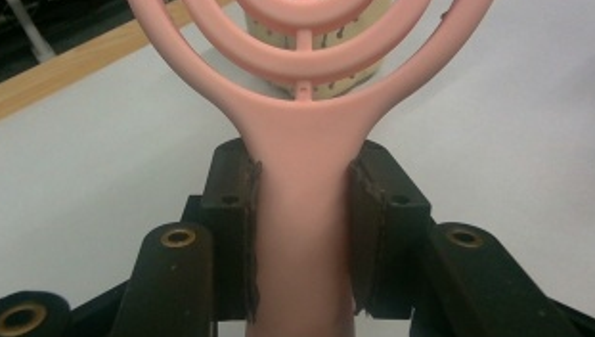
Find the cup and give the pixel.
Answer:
(377, 8)

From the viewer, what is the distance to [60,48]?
151.8cm

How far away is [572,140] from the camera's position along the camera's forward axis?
0.897 ft

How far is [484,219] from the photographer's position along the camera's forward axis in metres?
0.239

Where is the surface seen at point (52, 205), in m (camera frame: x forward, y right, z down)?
(0.260, -0.162, 0.025)

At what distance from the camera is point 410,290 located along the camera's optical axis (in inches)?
2.96

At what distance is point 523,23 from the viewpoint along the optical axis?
14.14 inches

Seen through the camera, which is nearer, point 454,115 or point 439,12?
point 454,115

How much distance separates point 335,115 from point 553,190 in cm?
22.1

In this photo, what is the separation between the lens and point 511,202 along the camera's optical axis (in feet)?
0.805

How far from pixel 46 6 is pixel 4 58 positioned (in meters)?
0.363

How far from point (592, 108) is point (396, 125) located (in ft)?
0.415

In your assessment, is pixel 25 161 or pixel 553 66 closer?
pixel 25 161

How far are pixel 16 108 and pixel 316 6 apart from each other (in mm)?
395

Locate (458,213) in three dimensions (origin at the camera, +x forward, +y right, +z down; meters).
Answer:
(0.242, 0.089, 0.025)

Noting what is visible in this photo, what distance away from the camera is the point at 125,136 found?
0.299 metres

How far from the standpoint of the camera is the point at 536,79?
31.3cm

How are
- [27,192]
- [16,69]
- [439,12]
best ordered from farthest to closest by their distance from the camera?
[16,69] > [439,12] > [27,192]
